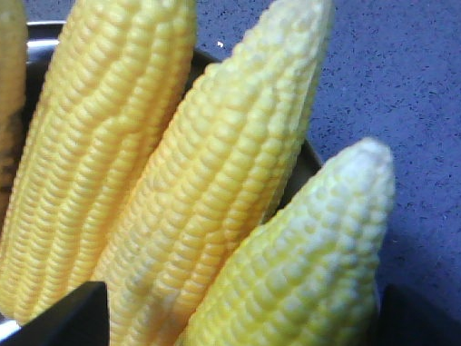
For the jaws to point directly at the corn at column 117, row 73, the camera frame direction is up.
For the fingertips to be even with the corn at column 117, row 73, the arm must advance 1.6 inches.
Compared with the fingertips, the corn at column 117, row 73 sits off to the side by 1.6 inches left.
